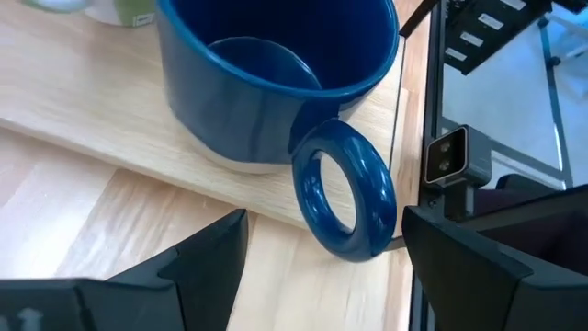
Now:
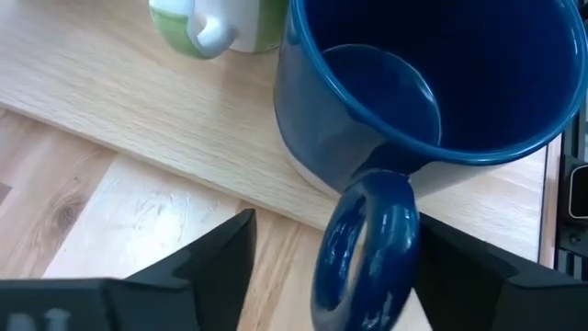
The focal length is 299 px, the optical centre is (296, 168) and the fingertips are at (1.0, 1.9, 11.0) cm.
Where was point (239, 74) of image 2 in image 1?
[108, 46]
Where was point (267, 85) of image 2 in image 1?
[143, 59]
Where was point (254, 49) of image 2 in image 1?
[120, 21]
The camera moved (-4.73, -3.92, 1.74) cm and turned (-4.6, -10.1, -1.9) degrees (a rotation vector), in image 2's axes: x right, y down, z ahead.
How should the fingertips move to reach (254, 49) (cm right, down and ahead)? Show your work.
Match in image 1: (120, 21)
Lens distortion: small
Corrected for the turn = (120, 21) rotated by (4.6, 10.1, 1.9) degrees = (184, -1)
Shift in x = 184 - 254 = -70 px
Pixels from centre = 184 - 296 = -112 px
Depth = (focal length × move right - pixels from centre × move ahead) / shift = (299 × (-4.73) - (-112) × 1.74) / (-70) = (-1414.27 - (-194.88)) / (-70) = -1219.39 / (-70) = 17.4 cm
Right of the camera = (x - centre x) × depth / focal length = (254 - 296) × 17.4 / 299 = -2.4 cm
Down from the camera = (y - centre y) × depth / focal length = (49 - 168) × 17.4 / 299 = -6.9 cm
Offset = (right, down, depth) - fingertips = (-2.4, -6.9, 17.4) - (1.0, 1.9, 11.0) = (-3.4, -8.8, 6.4) cm
Would the fingertips close on that exact spot? no
